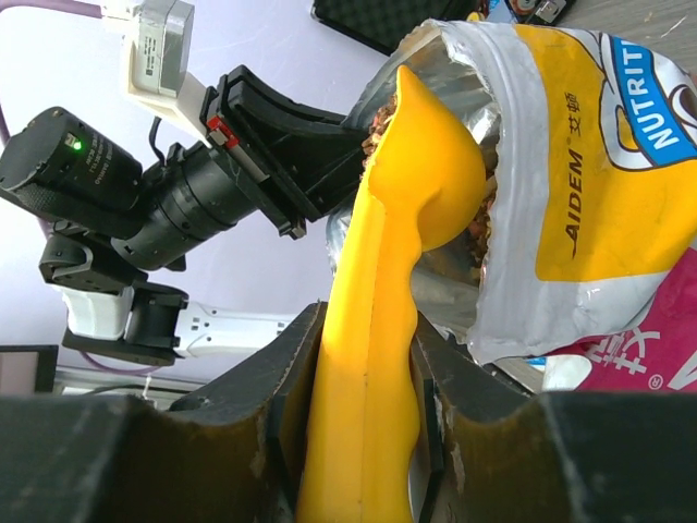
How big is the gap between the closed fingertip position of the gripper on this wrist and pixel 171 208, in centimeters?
20.8

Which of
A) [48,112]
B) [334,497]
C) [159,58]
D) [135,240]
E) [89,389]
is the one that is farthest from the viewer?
[89,389]

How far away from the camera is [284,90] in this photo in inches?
31.42

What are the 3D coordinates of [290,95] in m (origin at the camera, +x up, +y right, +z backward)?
(0.281, -0.097, -0.803)

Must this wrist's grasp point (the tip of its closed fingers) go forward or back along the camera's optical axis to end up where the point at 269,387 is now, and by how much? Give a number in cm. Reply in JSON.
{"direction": "back", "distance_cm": 6.6}

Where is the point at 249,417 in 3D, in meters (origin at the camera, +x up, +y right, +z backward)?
(-0.020, -0.013, -0.061)

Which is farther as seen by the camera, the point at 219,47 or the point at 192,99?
the point at 219,47

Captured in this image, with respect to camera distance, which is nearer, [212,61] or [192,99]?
[192,99]

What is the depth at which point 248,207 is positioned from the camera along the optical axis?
314 millimetres

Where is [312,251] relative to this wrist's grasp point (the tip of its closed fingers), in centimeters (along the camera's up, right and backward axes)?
(3.7, -7.1, -74.3)

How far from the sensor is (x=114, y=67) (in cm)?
71.1

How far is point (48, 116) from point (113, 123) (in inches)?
20.13

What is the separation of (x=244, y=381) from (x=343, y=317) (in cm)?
3.3

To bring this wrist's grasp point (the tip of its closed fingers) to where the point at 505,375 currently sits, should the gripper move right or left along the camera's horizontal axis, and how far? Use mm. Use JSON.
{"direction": "right", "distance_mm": 170}

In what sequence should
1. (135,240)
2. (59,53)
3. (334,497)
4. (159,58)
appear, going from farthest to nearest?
(59,53), (135,240), (159,58), (334,497)

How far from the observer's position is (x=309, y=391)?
0.342ft

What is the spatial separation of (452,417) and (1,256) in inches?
33.68

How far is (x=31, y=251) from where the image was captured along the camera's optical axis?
2.429 feet

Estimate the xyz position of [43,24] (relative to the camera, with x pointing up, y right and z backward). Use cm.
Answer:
(32.9, -42.3, -67.0)

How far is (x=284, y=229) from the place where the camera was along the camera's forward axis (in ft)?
1.024

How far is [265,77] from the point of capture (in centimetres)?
78.2

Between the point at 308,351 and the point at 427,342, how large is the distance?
0.089ft

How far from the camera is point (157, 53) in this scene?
0.824ft

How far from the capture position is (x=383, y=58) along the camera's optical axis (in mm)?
839

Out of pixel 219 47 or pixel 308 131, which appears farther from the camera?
pixel 219 47

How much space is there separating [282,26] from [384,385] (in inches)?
31.14

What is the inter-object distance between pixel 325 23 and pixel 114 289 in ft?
1.976
